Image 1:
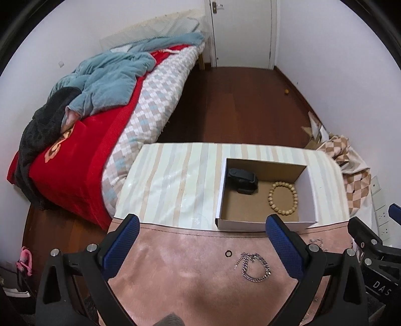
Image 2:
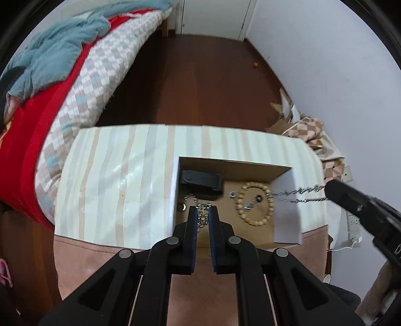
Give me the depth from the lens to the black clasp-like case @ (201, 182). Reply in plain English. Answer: About 0.200 m from the camera.
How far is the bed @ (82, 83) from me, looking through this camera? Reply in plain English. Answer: I'd say 0.287 m.
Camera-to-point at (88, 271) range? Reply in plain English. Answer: Somewhere near 0.164 m.
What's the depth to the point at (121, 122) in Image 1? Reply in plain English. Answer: Looks like 0.442 m.
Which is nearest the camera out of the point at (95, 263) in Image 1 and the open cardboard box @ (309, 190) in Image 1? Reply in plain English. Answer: The nearer one is the point at (95, 263) in Image 1.
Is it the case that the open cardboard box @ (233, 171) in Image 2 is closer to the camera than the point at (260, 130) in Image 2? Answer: yes
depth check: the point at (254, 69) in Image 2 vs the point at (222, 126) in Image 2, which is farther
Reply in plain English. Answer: The point at (254, 69) in Image 2 is further.
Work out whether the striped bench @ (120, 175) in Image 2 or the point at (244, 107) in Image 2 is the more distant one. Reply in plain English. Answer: Looks like the point at (244, 107) in Image 2.
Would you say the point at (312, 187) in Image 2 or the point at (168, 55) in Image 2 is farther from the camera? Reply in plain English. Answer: The point at (168, 55) in Image 2 is further away.
